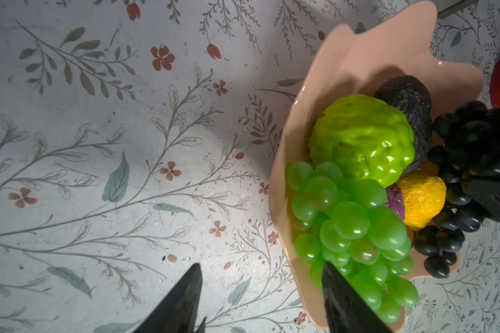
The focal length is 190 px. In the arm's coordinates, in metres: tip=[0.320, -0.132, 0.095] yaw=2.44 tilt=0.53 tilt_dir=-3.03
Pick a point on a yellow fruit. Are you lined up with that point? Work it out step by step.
Yellow fruit: at (422, 188)
Going straight down, the gripper lands at: (224, 219)
Offset right in the image: about 0.177 m
Offset up in the image: about 0.023 m
Image right, in the arm's axes = (cos(yaw), sin(yaw)) = (cos(2.44), sin(2.44)) = (-0.764, 0.645)
Image up, in the arm's axes = (-sin(yaw), cos(yaw)) = (-0.645, -0.764)
Move = offset right * image right + offset up * image up = 0.177 * (-0.764, 0.645) + 0.023 * (-0.645, -0.764) = (-0.150, 0.097) m
Goal = tip + move = (0.320, -0.132) + (-0.150, 0.097) = (0.170, -0.035) m
Distance to move = sqrt((-0.150)^2 + 0.097^2) = 0.179 m
Lined up (within 0.02 m)? 0.179 >= 0.02, so no
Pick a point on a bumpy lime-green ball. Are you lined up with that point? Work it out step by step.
Bumpy lime-green ball: at (363, 135)
Going straight down, the gripper lands at: (224, 219)
Offset right in the image: about 0.080 m
Offset up in the image: about 0.066 m
Image right, in the arm's axes = (cos(yaw), sin(yaw)) = (cos(2.44), sin(2.44)) = (-0.764, 0.645)
Image up, in the arm's axes = (-sin(yaw), cos(yaw)) = (-0.645, -0.764)
Move = offset right * image right + offset up * image up = 0.080 * (-0.764, 0.645) + 0.066 * (-0.645, -0.764) = (-0.104, 0.001) m
Goal = tip + move = (0.320, -0.132) + (-0.104, 0.001) = (0.216, -0.131) m
Distance to move = sqrt((-0.104)^2 + 0.001^2) = 0.104 m
Lined up (within 0.02 m)? 0.104 >= 0.02, so no
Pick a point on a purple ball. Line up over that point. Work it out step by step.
Purple ball: at (394, 202)
Going straight down, the gripper lands at: (224, 219)
Offset right in the image: about 0.135 m
Offset up in the image: about 0.015 m
Image right, in the arm's axes = (cos(yaw), sin(yaw)) = (cos(2.44), sin(2.44)) = (-0.764, 0.645)
Image up, in the arm's axes = (-sin(yaw), cos(yaw)) = (-0.645, -0.764)
Move = offset right * image right + offset up * image up = 0.135 * (-0.764, 0.645) + 0.015 * (-0.645, -0.764) = (-0.113, 0.076) m
Goal = tip + move = (0.320, -0.132) + (-0.113, 0.076) = (0.207, -0.056) m
Distance to move = sqrt((-0.113)^2 + 0.076^2) = 0.136 m
Lined up before the move (within 0.02 m)? 0.136 >= 0.02, so no
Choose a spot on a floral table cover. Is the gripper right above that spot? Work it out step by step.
Floral table cover: at (144, 95)
Going straight down, the gripper lands at: (224, 219)
Offset right in the image: about -0.056 m
Offset up in the image: about 0.096 m
Image right, in the arm's axes = (cos(yaw), sin(yaw)) = (cos(2.44), sin(2.44)) = (-0.764, 0.645)
Image up, in the arm's axes = (-sin(yaw), cos(yaw)) = (-0.645, -0.764)
Move = offset right * image right + offset up * image up = -0.056 * (-0.764, 0.645) + 0.096 * (-0.645, -0.764) = (-0.019, -0.109) m
Goal = tip + move = (0.320, -0.132) + (-0.019, -0.109) = (0.301, -0.241) m
Distance to move = sqrt((-0.019)^2 + (-0.109)^2) = 0.111 m
Lined up (within 0.02 m)? 0.111 >= 0.02, so no
